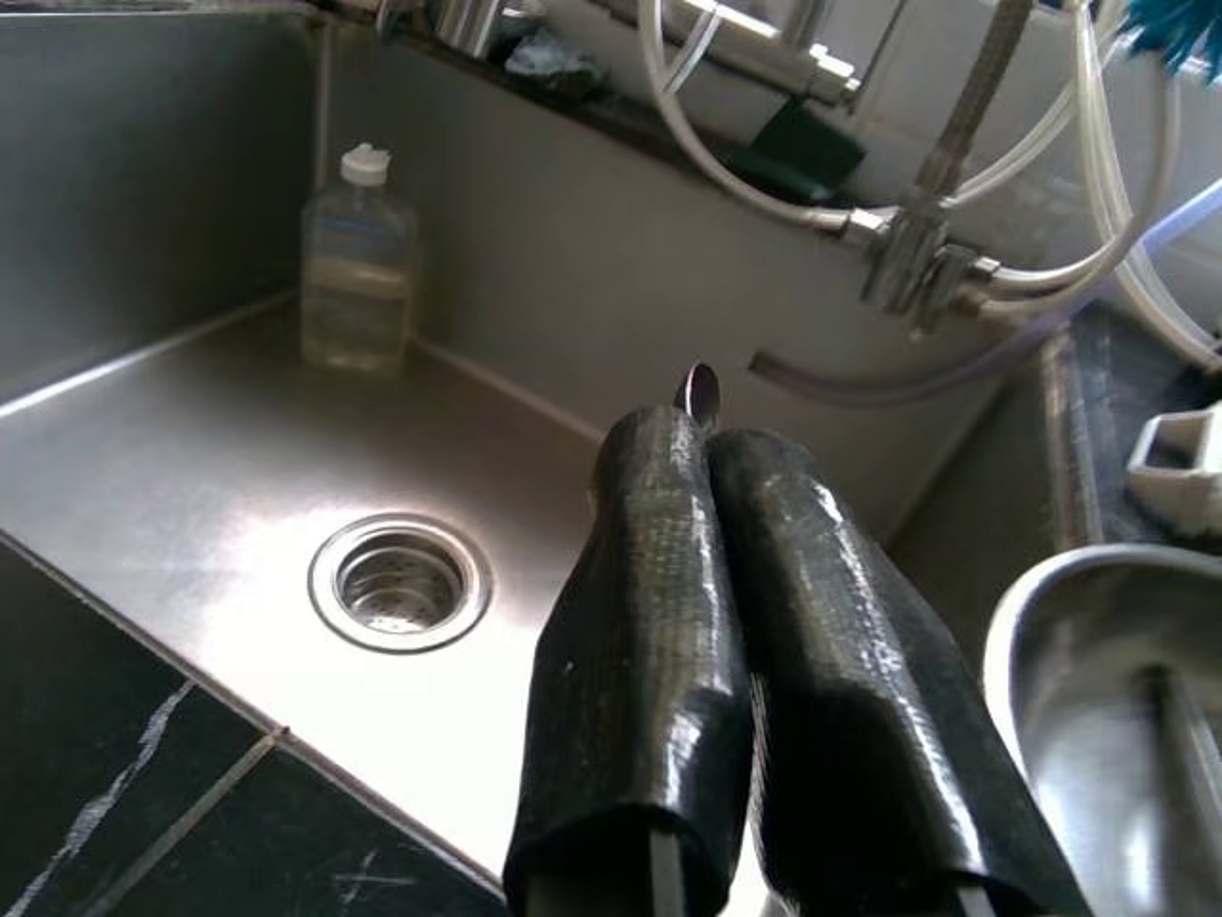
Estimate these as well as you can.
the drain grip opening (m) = 0.103
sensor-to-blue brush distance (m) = 0.287
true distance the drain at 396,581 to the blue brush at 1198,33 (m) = 0.462
